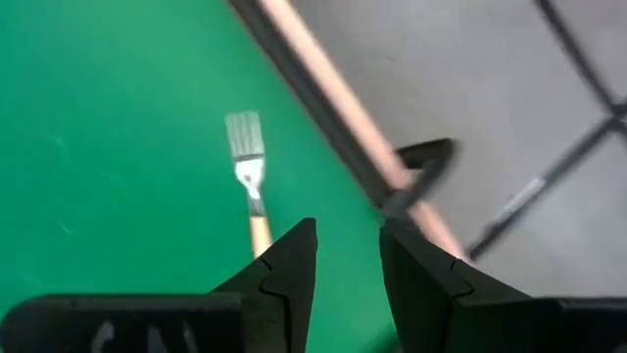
Given 80 in, is the spot at 527,104 nearer the camera than that? Answer yes or no.
Answer:
yes
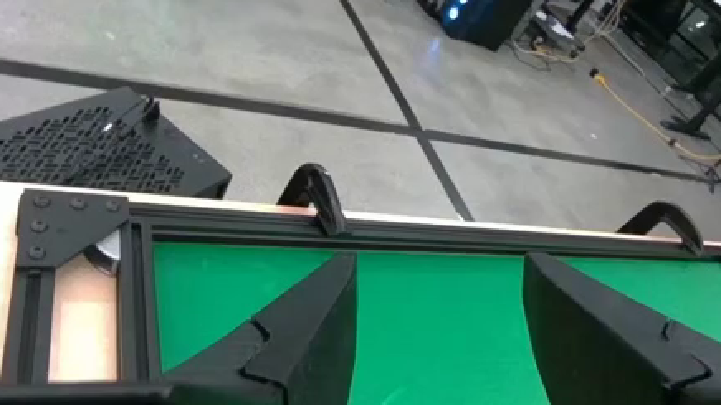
Given 180 in, is the spot at 392,71 nearer the camera than that? Answer yes or no.
Answer:
yes
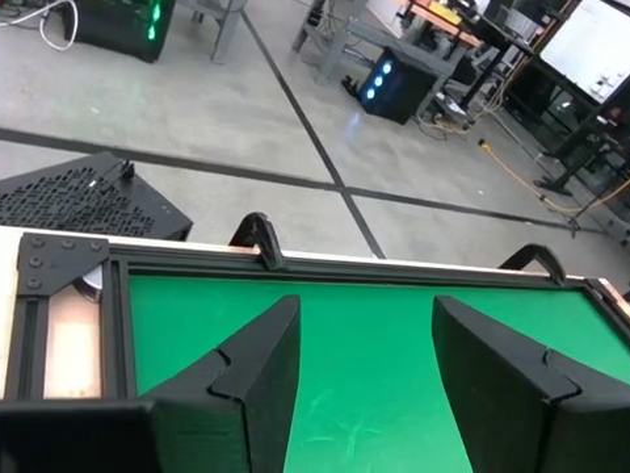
Given 30 in, is the spot at 15,260 nearer the camera than that? Answer yes or no.
Answer:
yes
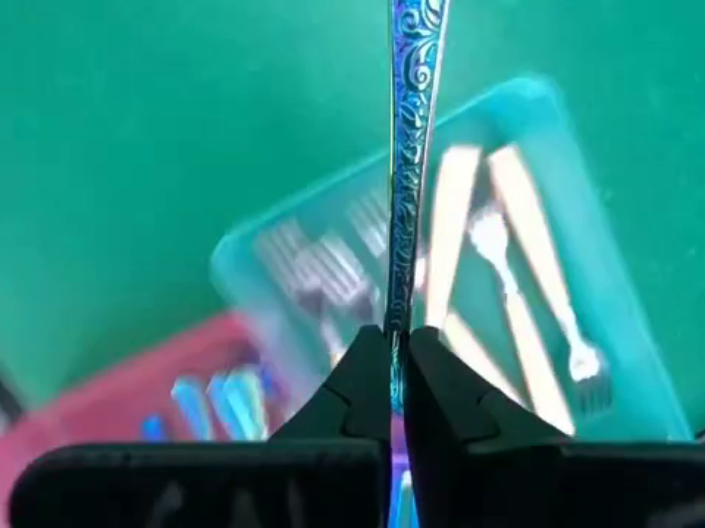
Given 20 in, is the spot at 536,283 nearer the camera than that? Answer yes or no.
Answer:
yes
